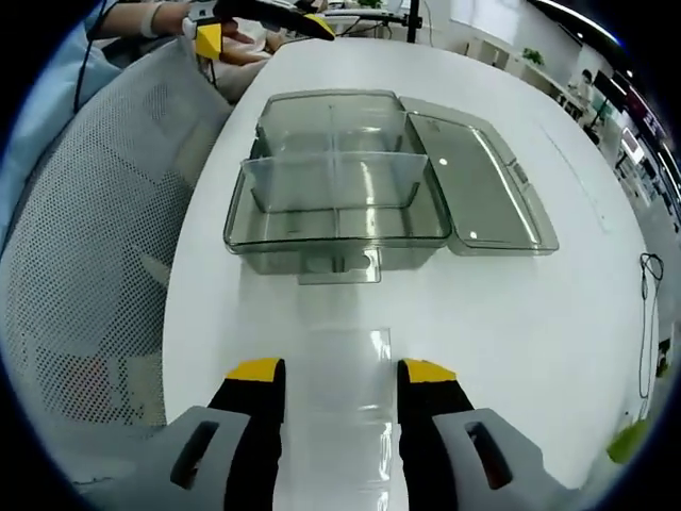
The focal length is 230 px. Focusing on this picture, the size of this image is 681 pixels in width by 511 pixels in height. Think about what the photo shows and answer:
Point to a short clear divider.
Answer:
(347, 362)

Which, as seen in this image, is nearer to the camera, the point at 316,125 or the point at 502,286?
the point at 502,286

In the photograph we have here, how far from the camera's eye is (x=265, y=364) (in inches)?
3.63

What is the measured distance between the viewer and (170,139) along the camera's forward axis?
0.179 m

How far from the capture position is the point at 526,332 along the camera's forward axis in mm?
123

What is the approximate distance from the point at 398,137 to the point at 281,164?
0.106 metres

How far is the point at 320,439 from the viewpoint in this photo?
10.2 centimetres

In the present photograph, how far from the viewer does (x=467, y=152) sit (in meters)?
0.160

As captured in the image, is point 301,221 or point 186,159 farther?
point 186,159

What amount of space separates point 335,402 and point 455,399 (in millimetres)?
72

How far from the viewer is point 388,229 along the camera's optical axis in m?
0.155

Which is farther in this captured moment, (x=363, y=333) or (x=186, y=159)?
(x=186, y=159)

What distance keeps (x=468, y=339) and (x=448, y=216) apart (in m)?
0.082

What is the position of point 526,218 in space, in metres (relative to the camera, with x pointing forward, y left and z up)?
(0.134, -0.149, 0.034)

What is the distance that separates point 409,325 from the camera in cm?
13.1

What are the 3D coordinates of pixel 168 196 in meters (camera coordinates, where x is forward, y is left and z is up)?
(0.190, 0.193, 0.072)

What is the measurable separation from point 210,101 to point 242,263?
248 millimetres

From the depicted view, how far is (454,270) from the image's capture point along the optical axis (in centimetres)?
14.4
